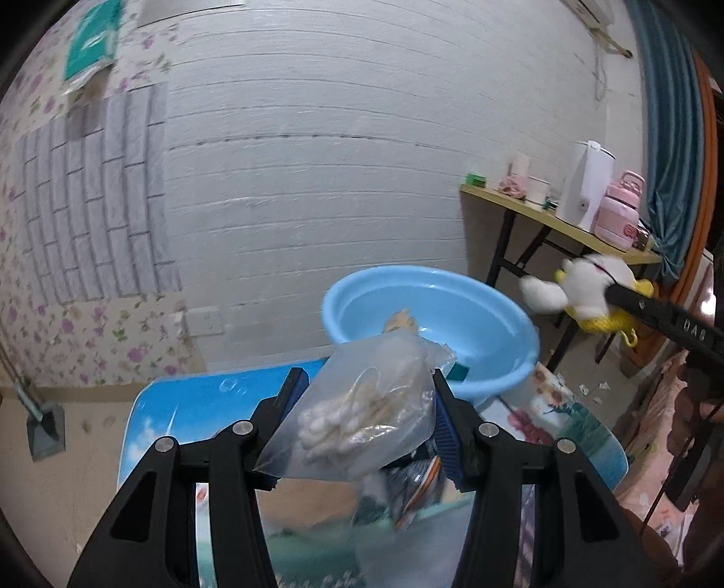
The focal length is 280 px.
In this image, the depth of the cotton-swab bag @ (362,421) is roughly 3 inches.
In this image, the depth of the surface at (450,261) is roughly 39 inches.
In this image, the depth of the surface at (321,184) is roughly 27 inches.
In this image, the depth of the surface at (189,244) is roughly 25 inches.
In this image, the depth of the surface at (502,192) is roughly 31 inches.
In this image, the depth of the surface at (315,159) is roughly 25 inches.
